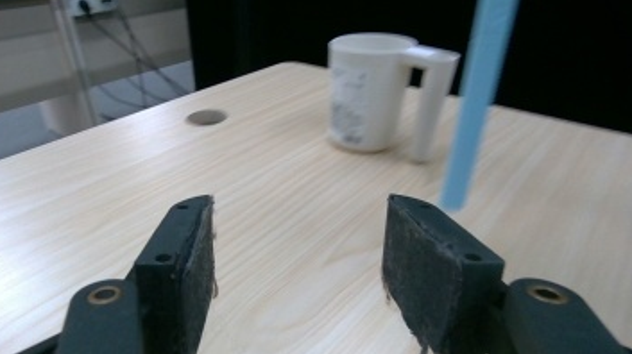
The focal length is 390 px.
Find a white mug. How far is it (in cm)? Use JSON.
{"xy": [375, 58], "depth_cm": 32.9}
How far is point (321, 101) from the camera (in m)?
0.511
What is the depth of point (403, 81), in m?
0.348
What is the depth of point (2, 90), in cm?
131.6
